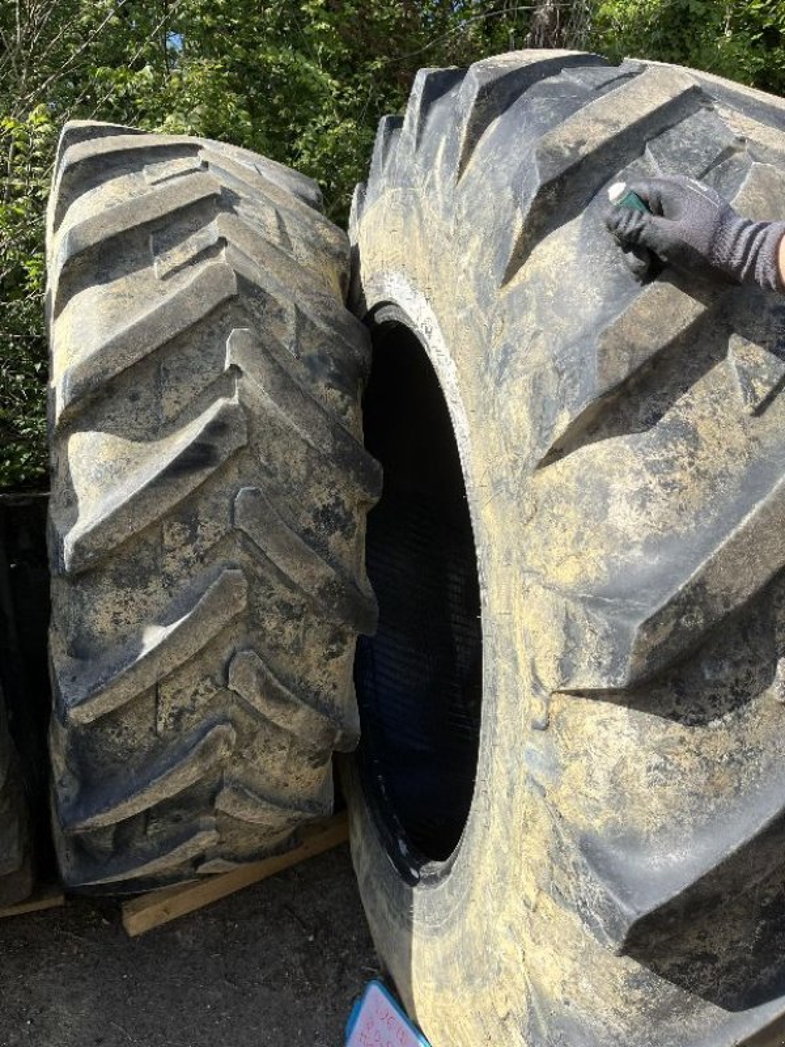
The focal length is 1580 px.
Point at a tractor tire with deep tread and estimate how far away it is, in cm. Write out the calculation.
Pixel: (199, 505)
Edges: (194, 139), (199, 872)
Apparent size = √((199 − 194)² + (872 − 139)²) = 733 px
Physical size ≈ 141.7 cm
Distance from the camera = focal length × physical size / apparent size = 1580 × 141.7 / 733 = 305.4 cm
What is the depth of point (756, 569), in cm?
246.0
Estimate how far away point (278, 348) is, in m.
3.059
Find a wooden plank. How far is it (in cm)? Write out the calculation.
Pixel: (228, 882)
Edges: (123, 924), (348, 827)
Apparent size = √((348 − 123)² + (924 − 827)²) = 245 px
Physical size ≈ 57.4 cm
Distance from the camera = focal length × physical size / apparent size = 1580 × 57.4 / 245 = 370.2 cm
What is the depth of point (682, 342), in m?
2.548
